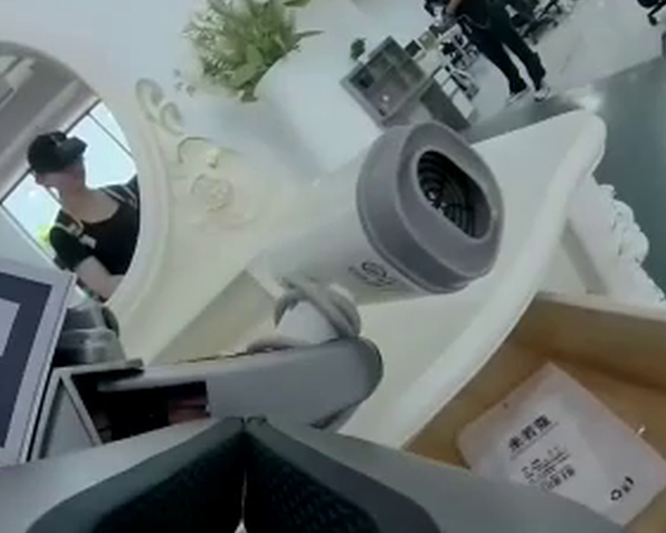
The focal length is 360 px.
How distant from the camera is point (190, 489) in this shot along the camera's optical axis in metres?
0.07

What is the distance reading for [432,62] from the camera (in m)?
3.44

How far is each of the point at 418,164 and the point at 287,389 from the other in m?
0.09

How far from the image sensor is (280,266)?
179 millimetres

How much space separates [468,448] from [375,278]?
0.24 meters

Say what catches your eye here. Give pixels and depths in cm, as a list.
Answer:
- hair dryer (423, 212): 12.6 cm

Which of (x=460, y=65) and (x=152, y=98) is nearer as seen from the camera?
(x=152, y=98)

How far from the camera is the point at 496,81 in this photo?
3416mm

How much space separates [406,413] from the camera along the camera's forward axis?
0.22m

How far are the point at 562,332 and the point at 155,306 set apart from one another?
52.1 cm

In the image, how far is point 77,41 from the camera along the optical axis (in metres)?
0.43

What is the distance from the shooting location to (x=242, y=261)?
1.495 ft

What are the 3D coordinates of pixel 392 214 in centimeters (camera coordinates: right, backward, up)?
(2.0, -12.2, 1.7)

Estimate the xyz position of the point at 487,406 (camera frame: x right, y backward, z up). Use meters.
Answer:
(0.141, -0.317, -0.125)

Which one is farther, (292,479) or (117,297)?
(117,297)

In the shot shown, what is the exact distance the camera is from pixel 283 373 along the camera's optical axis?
0.12 m

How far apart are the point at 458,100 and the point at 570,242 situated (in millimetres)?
3827

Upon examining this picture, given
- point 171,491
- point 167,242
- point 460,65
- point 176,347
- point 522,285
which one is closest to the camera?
point 171,491
